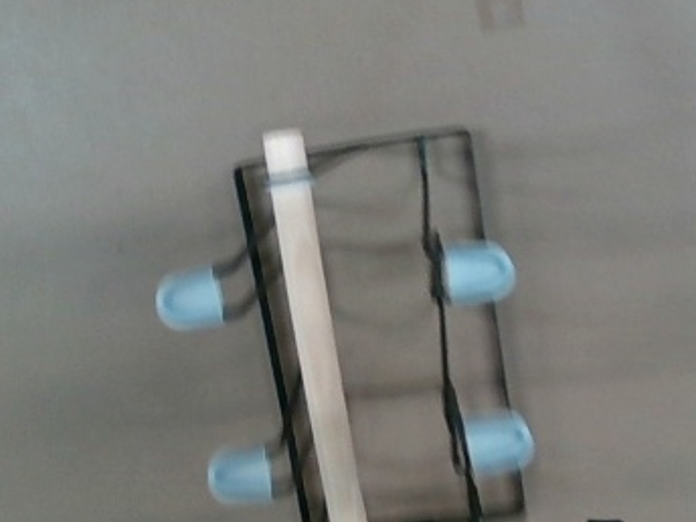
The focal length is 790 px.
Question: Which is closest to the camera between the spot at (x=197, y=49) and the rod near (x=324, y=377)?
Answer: The rod near (x=324, y=377) is closer.

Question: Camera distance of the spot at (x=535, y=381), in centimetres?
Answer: 44.1 centimetres, roughly.

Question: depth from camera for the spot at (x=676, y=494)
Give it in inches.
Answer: It's about 17.4 inches away.

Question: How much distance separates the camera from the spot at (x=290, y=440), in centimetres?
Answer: Depth: 45.3 centimetres.

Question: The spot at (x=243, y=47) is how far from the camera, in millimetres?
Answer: It's roughly 425 millimetres from the lens.

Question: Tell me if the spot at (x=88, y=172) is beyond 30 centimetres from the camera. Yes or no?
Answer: yes

